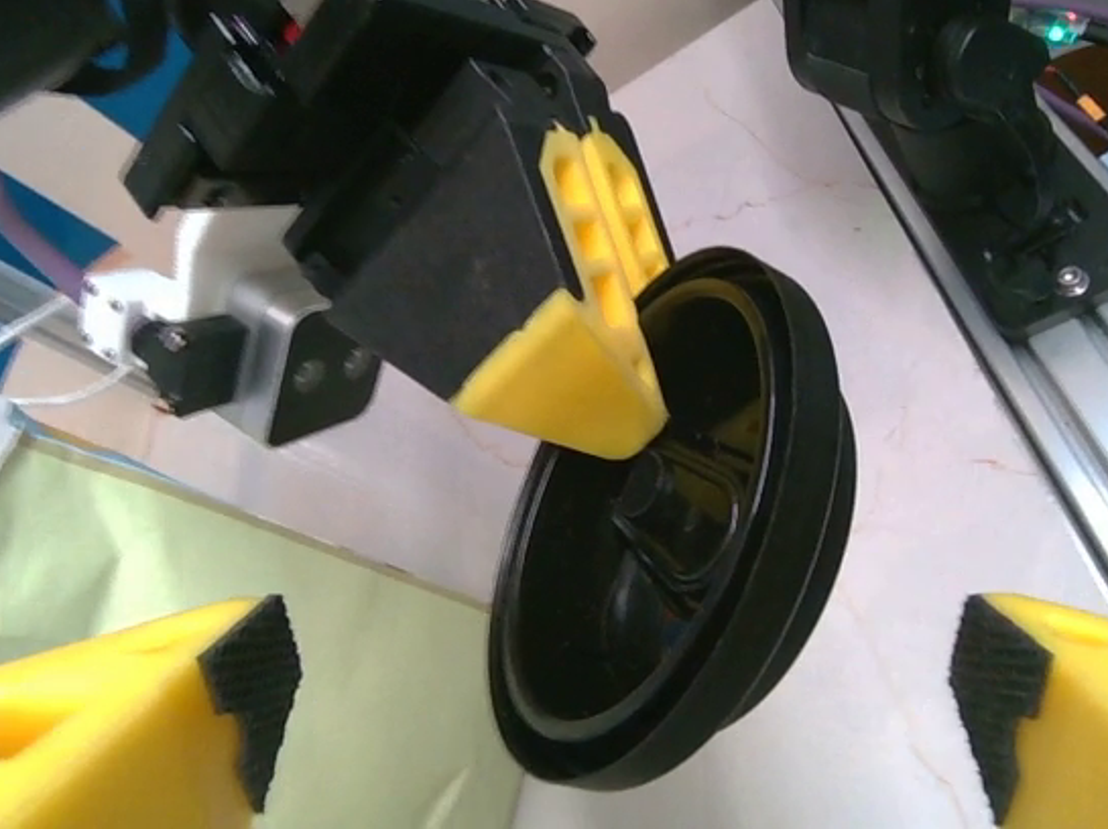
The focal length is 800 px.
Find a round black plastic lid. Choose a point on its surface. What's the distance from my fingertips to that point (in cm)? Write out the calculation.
Where the fingertips would meet: at (620, 637), depth ≈ 9.4 cm
Round black plastic lid: at (688, 545), depth ≈ 14.8 cm
Ahead = object depth − fingertip depth = 14.8 − 9.4 = 5.4 cm
Right of the fingertips ≈ 1.3 cm
Down from the fingertips ≈ 0.3 cm
Distance = √(ahead² + right² + down²) = √(5.4² + 1.3² + 0.3²) = 5.6 cm
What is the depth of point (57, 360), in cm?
78.7
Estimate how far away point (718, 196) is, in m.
0.513
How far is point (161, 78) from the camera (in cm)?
63.2
